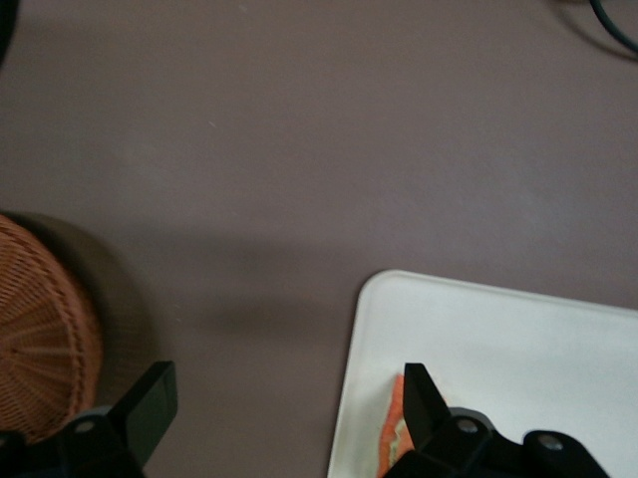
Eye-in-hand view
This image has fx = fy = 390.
[request] What lateral correction lines the TCP up with the basket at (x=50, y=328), in centimeters? A rough figure will do. Reply in plain English.
[reply] 25 centimeters to the left to line up with the basket.
[request] what's the forward distance to the basket from the fingertips along the gripper's axis
In centimeters, please. A rough figure will do. Tell me briefly.
[reply] Still 21 centimeters.
